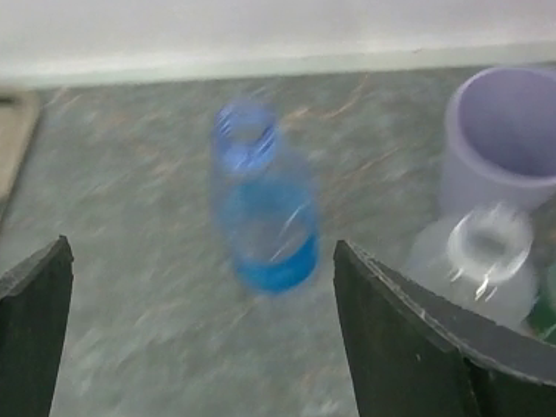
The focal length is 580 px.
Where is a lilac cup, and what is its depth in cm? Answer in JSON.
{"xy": [527, 128], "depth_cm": 39.6}
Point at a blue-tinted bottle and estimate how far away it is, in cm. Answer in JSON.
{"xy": [261, 180], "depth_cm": 31.2}
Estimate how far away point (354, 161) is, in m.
0.500
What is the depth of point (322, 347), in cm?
43.4
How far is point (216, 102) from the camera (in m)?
0.554
